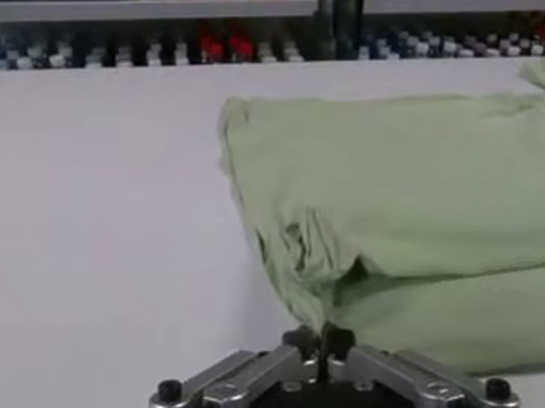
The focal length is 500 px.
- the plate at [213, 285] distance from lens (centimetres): plate not found
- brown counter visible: nope
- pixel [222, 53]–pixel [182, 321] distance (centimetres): 112.6
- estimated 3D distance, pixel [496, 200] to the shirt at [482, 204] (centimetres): 1.3
